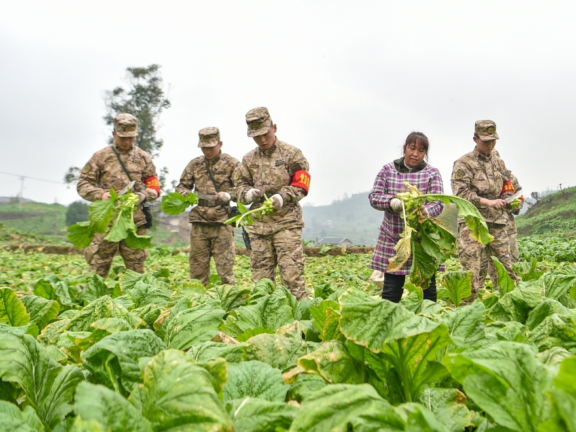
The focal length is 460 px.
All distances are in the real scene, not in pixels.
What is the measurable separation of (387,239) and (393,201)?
0.62m

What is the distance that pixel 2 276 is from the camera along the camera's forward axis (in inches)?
376

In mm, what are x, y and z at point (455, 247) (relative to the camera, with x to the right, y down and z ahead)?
(821, 152, 2232)

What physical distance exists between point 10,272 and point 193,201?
683 centimetres

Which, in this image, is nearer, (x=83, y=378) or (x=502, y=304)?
(x=83, y=378)

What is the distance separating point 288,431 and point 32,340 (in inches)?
22.8

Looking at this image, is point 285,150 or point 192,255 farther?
point 192,255

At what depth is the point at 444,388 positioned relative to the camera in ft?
3.02

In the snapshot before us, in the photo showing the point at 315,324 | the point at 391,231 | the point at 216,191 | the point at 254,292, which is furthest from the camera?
the point at 216,191

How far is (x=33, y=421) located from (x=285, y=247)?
431 centimetres

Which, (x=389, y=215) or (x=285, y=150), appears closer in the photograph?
(x=389, y=215)

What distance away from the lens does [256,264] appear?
205 inches

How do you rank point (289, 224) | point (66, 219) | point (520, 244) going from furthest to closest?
1. point (66, 219)
2. point (520, 244)
3. point (289, 224)

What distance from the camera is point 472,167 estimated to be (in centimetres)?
580

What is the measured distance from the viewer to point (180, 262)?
1324 cm

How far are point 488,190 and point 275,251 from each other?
2.86 m

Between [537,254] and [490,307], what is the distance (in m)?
11.2

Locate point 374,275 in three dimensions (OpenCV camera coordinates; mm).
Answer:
(1294, 890, 6898)

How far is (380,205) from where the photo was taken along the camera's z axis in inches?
158

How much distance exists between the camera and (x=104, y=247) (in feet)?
18.1

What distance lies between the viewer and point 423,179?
165 inches

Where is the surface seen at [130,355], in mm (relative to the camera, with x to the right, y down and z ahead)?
(-302, 268, 896)

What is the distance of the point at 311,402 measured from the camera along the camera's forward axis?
0.69 metres
